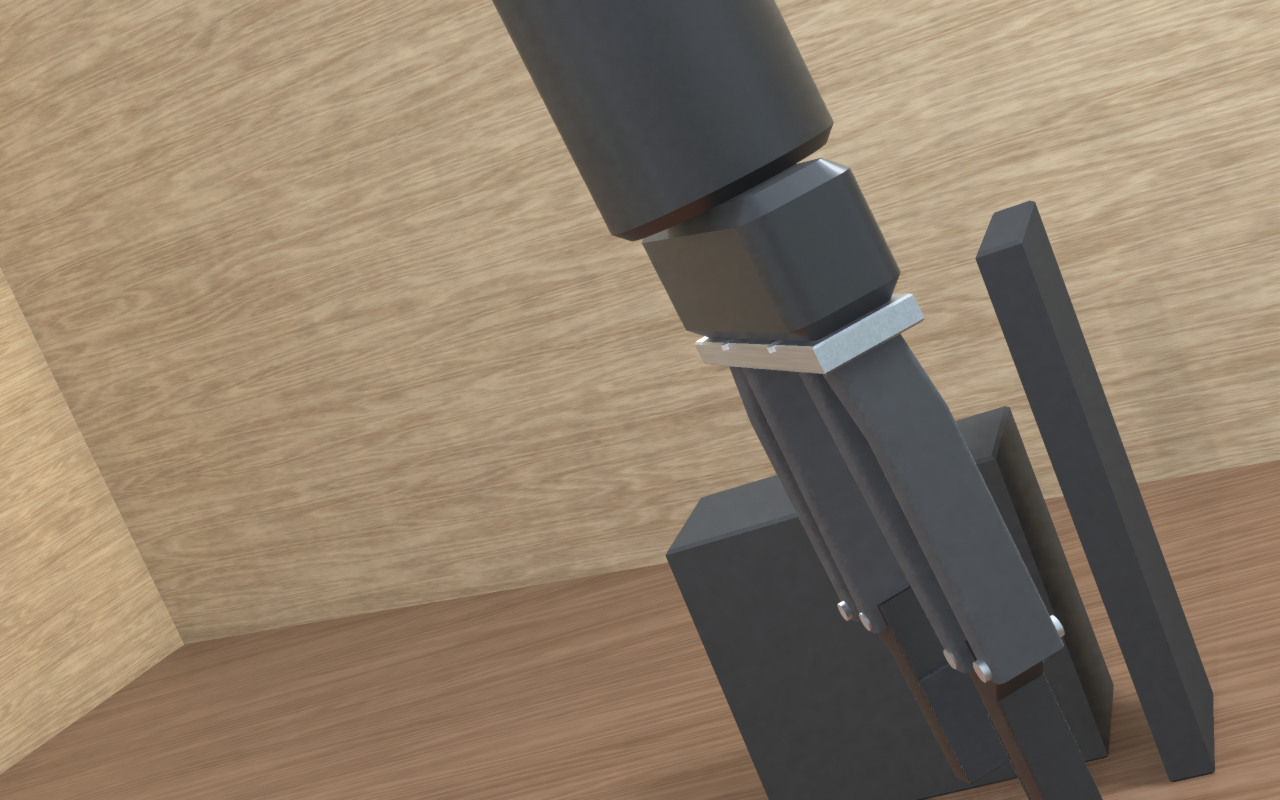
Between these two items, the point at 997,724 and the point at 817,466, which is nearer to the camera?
the point at 997,724

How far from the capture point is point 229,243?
12.128 feet

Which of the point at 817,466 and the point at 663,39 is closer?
the point at 663,39

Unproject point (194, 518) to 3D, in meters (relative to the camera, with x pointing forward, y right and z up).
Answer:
(4.078, -0.937, -0.249)

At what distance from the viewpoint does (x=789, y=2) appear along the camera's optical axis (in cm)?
288.2

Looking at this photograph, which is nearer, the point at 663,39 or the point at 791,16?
the point at 663,39

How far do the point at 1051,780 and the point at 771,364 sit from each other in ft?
0.336

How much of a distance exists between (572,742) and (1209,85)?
1.279 metres

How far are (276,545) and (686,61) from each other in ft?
12.128

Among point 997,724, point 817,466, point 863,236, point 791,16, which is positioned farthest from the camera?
point 791,16

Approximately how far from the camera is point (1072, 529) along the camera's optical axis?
9.286ft

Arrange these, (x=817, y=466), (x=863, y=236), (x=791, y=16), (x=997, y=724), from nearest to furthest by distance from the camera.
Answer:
(x=863, y=236) < (x=997, y=724) < (x=817, y=466) < (x=791, y=16)

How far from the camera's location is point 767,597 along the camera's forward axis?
7.178ft

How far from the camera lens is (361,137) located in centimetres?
342.0

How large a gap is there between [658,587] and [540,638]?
220mm

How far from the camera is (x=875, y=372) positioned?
1.221ft

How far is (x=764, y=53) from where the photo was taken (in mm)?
383

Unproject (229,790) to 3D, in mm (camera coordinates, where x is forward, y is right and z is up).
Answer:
(3217, -681, -648)

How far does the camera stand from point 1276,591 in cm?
237.2

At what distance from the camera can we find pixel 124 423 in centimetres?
407.3

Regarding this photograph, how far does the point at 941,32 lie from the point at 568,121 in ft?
8.110

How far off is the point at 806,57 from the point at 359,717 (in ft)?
4.410

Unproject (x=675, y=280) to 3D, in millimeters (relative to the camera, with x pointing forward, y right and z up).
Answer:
(429, 8, 26)
